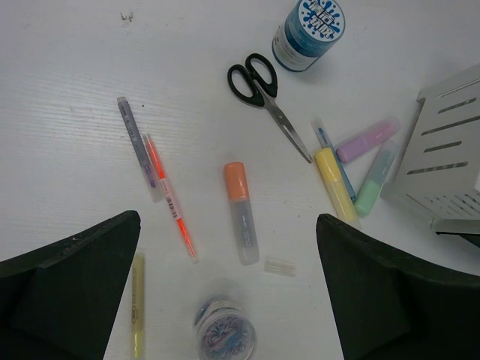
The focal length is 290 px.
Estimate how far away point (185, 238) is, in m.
0.329
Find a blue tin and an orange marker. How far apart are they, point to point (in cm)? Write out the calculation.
Blue tin: pixel (308, 31), depth: about 32.5 cm
Orange marker: pixel (241, 212), depth: about 33.9 cm
Gap across the image: about 21.7 cm
Depth gap = 33.9 - 32.5 = 1.4 cm
Straight-line distance = sqrt(gap across the image^2 + depth gap^2) = sqrt(21.7^2 + 1.4^2) = 21.7 cm
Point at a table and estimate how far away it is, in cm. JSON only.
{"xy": [67, 90], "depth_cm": 31.6}
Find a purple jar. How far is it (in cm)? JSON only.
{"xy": [225, 339], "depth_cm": 29.2}
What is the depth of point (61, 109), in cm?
31.2
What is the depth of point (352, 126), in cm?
41.0
